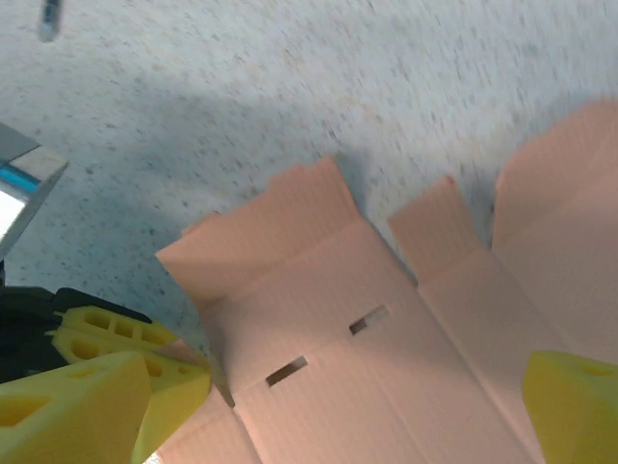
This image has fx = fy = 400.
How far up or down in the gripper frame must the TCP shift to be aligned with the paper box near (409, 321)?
down by 5.5 centimetres
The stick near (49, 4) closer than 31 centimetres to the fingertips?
no
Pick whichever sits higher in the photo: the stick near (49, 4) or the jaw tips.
the stick near (49, 4)
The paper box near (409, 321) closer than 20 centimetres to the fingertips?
yes
